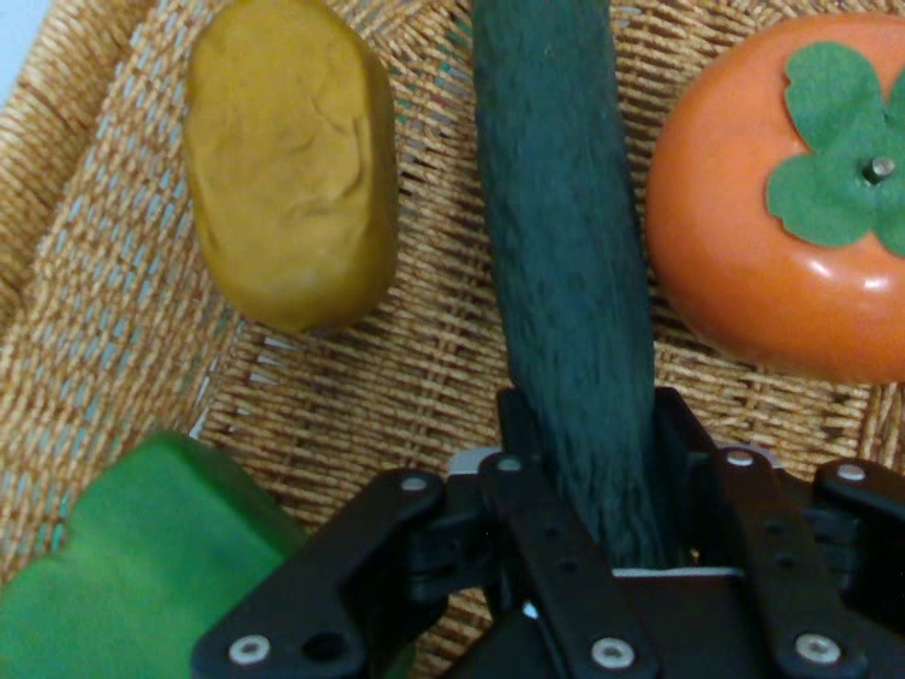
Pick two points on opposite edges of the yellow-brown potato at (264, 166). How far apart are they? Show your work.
Physical size ≈ 5.3 cm
Opposite edges: (187, 170), (394, 160)
Size in pixels = √((394 − 187)² + (170 − 160)²) = 207 px
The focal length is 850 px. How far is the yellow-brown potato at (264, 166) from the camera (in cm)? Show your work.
Distance from the camera = focal length × physical size / size in pixels = 850 × 5.3 / 207 = 21.8 cm
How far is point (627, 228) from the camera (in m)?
0.187
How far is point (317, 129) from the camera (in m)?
0.207
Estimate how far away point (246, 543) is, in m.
0.177
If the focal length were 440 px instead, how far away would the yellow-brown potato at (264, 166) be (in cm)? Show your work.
Distance from the camera = focal length × physical size / size in pixels = 440 × 5.3 / 207 = 11.3 cm
